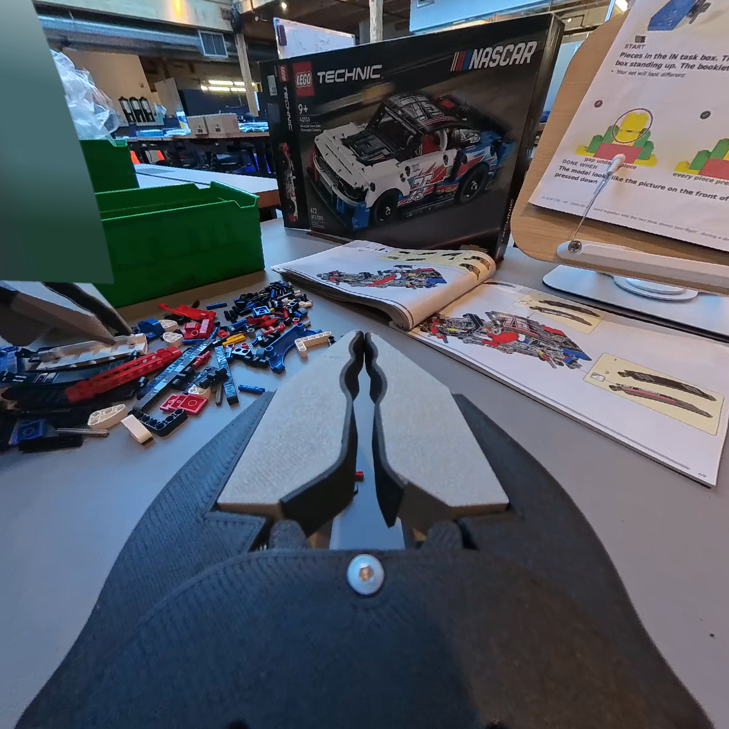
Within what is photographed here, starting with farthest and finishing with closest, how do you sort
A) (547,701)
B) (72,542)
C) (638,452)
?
(638,452) → (72,542) → (547,701)

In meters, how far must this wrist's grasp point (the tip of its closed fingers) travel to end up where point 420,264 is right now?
0.30

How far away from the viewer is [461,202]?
0.45 metres

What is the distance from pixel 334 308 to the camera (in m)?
0.38

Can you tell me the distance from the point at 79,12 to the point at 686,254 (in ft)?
27.15

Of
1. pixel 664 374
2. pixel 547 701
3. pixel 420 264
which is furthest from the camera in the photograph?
pixel 420 264

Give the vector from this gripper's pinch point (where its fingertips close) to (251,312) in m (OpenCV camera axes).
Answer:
(-0.138, -0.049, 0.222)

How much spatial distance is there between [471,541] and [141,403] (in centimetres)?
27.1

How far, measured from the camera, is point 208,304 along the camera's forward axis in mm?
396

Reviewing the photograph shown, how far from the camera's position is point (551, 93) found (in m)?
3.22

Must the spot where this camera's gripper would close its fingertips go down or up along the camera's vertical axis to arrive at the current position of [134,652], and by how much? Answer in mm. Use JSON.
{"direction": "down", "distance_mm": 53}

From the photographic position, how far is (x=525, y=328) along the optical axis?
325 millimetres

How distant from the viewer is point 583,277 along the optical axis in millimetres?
427

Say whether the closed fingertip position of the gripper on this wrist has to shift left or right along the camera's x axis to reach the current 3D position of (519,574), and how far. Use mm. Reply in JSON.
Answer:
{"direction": "right", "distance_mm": 26}

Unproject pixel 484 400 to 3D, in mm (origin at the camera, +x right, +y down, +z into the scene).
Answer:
(98, 29, 251)

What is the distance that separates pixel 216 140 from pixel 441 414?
12.307 feet

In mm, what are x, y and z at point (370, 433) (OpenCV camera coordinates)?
(4, 51, 227)

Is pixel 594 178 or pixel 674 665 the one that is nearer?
pixel 674 665

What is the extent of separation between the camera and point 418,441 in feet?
0.26

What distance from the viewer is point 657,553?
160 mm

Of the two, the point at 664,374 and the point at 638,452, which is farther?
the point at 664,374

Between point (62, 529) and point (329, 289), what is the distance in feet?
1.04

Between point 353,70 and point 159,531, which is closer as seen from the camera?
point 159,531

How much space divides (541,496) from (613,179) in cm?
38.3

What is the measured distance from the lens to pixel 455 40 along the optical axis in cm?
36.3

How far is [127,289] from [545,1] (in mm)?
7799

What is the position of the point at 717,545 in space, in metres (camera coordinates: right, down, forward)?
(0.188, 0.096, 0.163)
